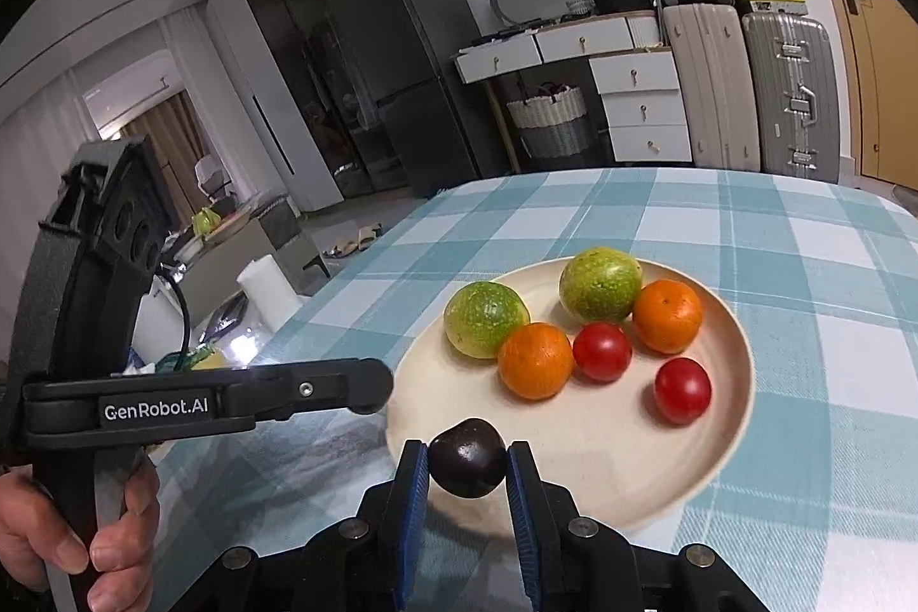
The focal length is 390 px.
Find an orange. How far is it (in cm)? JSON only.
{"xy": [534, 357], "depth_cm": 19.3}
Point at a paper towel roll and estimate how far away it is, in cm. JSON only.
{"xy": [262, 279], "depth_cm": 55.7}
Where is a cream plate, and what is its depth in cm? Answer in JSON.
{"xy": [598, 440], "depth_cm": 18.0}
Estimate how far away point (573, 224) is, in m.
0.357
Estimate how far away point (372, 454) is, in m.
0.229
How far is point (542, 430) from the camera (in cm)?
19.7
